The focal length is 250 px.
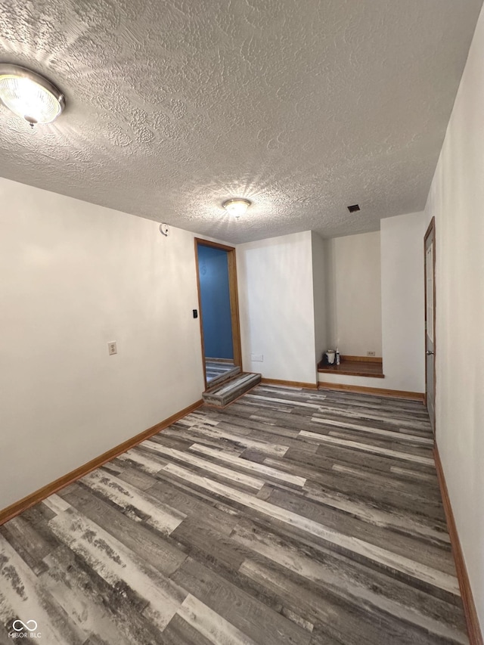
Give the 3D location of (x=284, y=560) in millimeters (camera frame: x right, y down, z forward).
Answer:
(234, 1305, 1392)

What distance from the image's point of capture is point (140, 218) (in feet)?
9.20

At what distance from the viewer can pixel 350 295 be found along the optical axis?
431 cm

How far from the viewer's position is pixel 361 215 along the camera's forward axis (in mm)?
3174

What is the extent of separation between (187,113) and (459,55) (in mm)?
1225

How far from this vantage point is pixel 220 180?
6.72 ft

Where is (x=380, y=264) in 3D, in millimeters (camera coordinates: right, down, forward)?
(2180, -920, 4012)

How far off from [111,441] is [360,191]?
341 centimetres

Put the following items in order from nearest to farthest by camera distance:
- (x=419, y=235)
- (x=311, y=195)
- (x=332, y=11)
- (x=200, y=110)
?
(x=332, y=11), (x=200, y=110), (x=311, y=195), (x=419, y=235)

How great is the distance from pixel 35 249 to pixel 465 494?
3.14m

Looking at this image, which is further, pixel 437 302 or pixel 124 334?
pixel 124 334

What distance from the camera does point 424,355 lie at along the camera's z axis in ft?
10.5

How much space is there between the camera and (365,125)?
58.3 inches

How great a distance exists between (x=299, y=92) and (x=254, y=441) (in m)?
2.68

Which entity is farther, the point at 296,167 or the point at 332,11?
the point at 296,167

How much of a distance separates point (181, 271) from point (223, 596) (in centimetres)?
297

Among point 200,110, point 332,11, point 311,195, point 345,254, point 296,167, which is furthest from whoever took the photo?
point 345,254

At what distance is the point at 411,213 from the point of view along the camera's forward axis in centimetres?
318

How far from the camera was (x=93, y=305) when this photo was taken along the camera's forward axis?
237 cm

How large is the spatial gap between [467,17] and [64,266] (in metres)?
2.72

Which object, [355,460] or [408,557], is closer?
[408,557]

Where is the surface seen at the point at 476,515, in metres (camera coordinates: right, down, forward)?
(0.95, 0.78, 1.03)

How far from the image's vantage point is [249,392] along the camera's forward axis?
3932 millimetres
